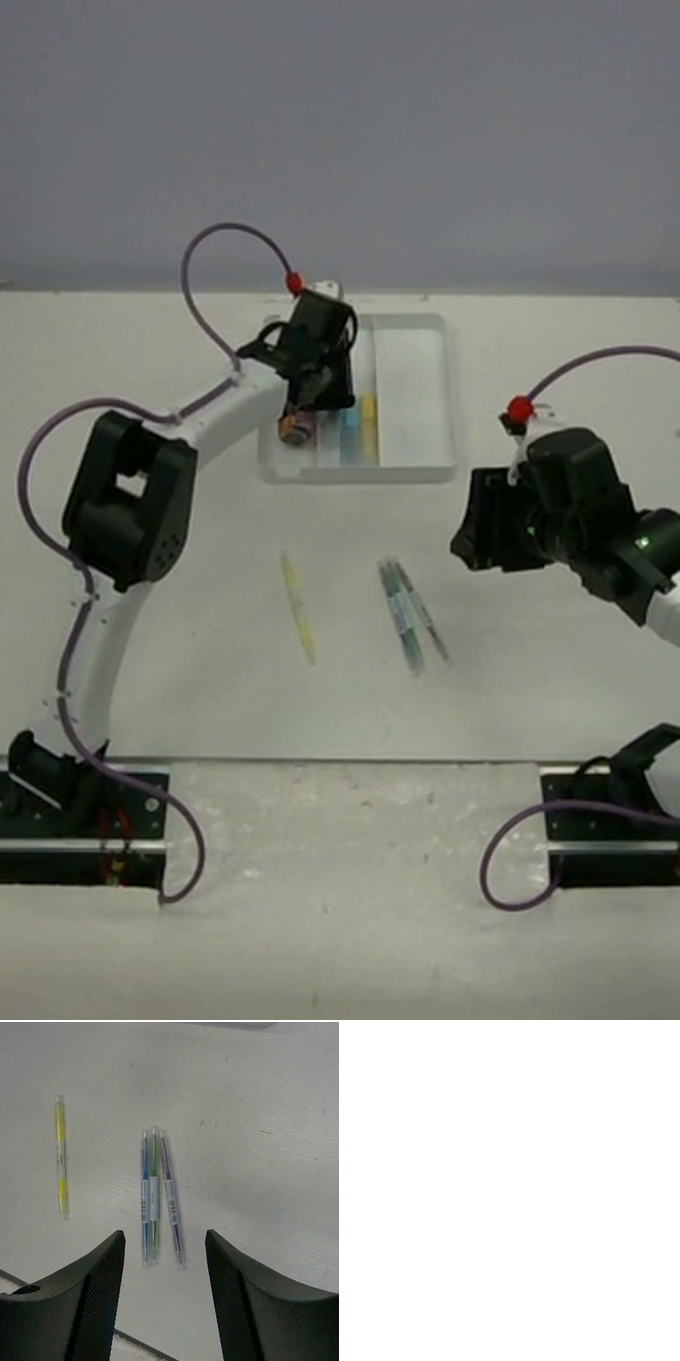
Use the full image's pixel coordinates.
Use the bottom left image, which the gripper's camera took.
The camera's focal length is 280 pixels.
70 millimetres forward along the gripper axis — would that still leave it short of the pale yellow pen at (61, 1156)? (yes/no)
yes

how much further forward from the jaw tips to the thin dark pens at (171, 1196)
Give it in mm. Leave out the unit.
109

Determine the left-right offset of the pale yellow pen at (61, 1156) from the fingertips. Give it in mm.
left: 130

